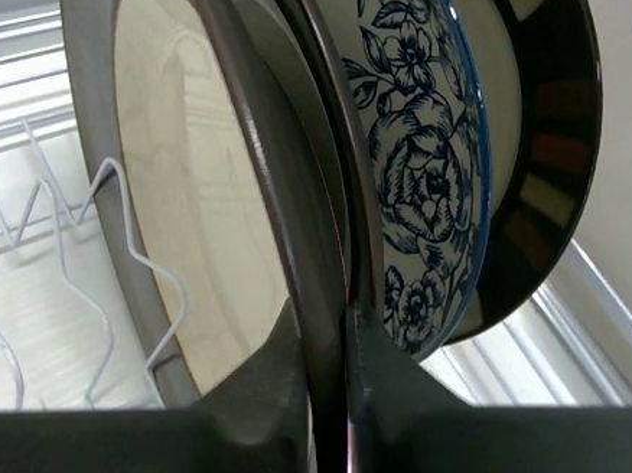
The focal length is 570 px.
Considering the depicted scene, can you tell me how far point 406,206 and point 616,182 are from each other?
227mm

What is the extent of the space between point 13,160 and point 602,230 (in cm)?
38.6

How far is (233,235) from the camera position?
189 mm

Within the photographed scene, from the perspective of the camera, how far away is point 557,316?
1.296 ft

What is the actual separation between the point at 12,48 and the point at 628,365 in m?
0.47

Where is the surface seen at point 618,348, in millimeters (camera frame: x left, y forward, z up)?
(-218, 399, -81)

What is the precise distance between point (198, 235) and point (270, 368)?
0.398ft

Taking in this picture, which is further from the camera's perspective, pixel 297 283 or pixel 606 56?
pixel 606 56

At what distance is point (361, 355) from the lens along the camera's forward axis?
0.10 metres

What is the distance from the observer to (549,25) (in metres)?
0.19

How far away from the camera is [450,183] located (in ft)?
0.63

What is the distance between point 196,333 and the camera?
24.0 centimetres

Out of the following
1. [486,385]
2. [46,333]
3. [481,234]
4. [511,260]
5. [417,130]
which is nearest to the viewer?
[481,234]

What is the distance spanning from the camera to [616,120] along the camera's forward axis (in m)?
0.35

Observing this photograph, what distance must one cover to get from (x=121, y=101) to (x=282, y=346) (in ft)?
0.51

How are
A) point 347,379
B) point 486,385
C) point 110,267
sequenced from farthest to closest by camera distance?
point 486,385 > point 110,267 > point 347,379

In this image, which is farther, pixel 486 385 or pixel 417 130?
pixel 486 385

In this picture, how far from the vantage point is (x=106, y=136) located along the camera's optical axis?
249 mm

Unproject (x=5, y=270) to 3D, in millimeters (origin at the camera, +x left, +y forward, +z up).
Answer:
(165, 307, -18)

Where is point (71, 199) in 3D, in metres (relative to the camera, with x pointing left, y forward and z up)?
(0.142, 0.335, 0.021)

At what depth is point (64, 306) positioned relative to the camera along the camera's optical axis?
0.31m

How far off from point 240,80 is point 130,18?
11.4 centimetres

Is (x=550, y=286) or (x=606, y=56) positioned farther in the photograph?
(x=550, y=286)
